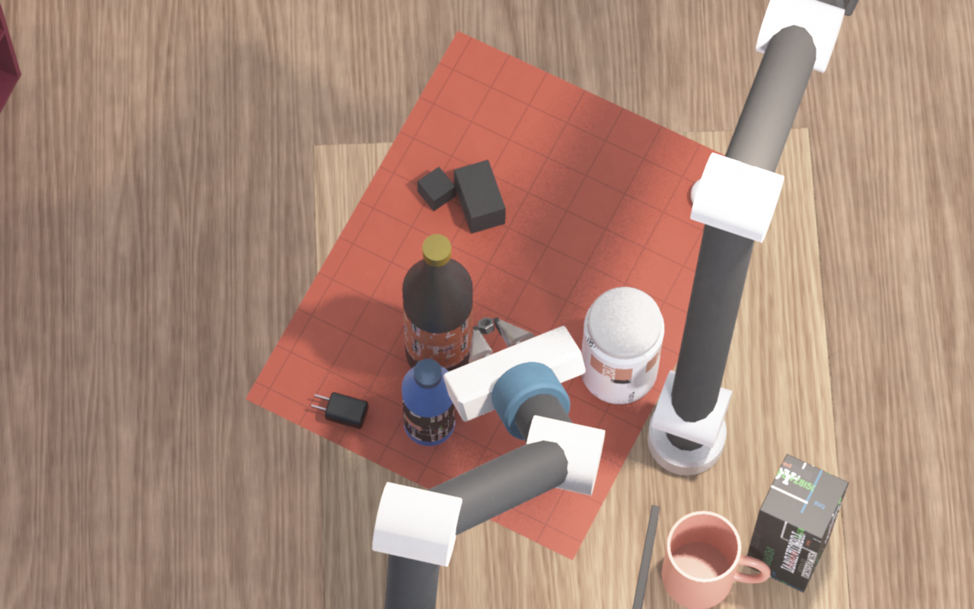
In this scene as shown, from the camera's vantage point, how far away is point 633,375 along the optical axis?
11.606 ft

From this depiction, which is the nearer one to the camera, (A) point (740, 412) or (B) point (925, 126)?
(A) point (740, 412)

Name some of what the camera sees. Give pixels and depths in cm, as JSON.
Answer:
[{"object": "jar", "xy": [622, 345], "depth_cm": 348.9}, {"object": "mug", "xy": [705, 561], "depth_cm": 355.3}]

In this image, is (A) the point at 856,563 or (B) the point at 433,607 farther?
(A) the point at 856,563

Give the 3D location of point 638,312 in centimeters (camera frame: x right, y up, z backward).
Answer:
(16.4, -0.9, -350.3)

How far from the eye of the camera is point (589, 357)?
139.32 inches

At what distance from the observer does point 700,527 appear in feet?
11.53

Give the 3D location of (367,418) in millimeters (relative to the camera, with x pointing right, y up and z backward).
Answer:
(-134, -127, -3616)

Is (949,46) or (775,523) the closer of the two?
(775,523)

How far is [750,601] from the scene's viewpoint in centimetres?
354.1

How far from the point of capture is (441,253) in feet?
11.04

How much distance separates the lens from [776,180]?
3.03m

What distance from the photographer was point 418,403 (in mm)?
3494

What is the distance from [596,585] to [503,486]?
19.35 inches

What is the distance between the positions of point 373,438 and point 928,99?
1423 millimetres

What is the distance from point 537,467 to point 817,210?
1.61 m

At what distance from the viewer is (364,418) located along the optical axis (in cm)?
360.4

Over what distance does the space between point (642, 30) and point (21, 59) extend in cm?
91.0
